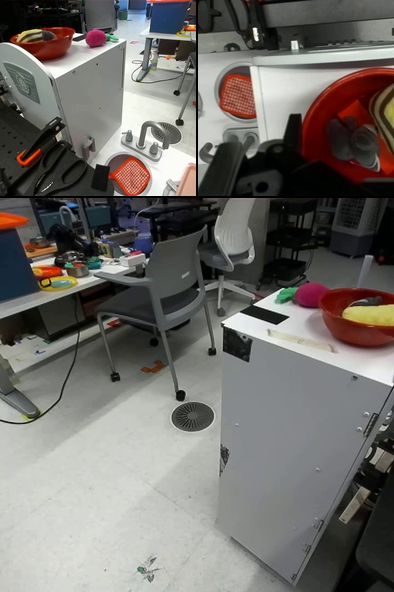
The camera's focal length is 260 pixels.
estimated 3D distance, the white counter at (277, 92) to point (377, 194): 0.229 m
the white counter at (277, 92) depth (from camera): 0.301 m
the orange bowl at (380, 71) depth: 0.233 m
estimated depth of the grey plush at (357, 141): 0.247 m
point (380, 91) camera depth: 0.253 m
camera-to-point (340, 146) distance: 0.268 m
more remote of point (229, 112) and point (285, 140): Point (229, 112)
straight-line distance point (241, 67) to point (285, 140): 0.595 m
